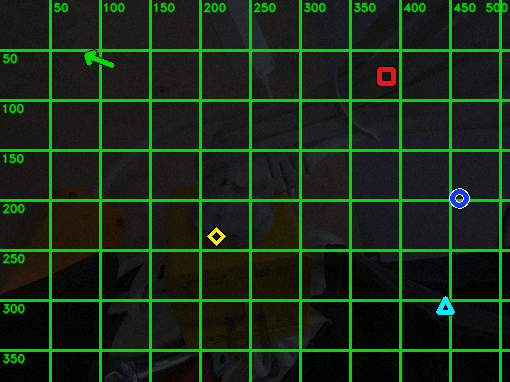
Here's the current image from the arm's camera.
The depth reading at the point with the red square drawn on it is 12.1 centimetres.
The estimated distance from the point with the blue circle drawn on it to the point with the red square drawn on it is 62.3 centimetres.
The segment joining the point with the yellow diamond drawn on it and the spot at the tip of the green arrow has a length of 22.5 centimetres.
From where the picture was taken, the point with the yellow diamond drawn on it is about 13.3 centimetres away.
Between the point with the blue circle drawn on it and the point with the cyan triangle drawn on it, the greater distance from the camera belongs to the point with the blue circle drawn on it.
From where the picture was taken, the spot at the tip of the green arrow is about 27.2 centimetres away.
